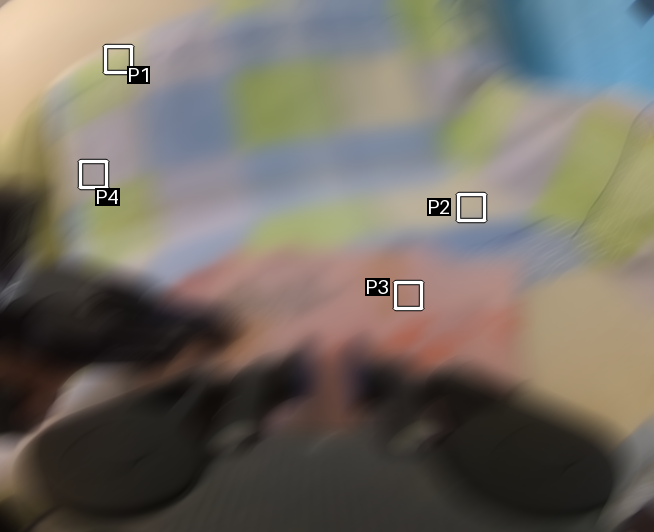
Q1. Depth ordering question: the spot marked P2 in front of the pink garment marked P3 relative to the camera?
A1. No.

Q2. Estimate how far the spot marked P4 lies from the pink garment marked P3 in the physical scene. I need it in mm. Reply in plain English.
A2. Just about 603 mm.

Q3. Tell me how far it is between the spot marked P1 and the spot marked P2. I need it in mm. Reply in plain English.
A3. I'd say 688 mm.

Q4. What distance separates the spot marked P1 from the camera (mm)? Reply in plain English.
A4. Roughly 375 mm.

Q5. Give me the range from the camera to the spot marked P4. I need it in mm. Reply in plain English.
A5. Close to 442 mm.

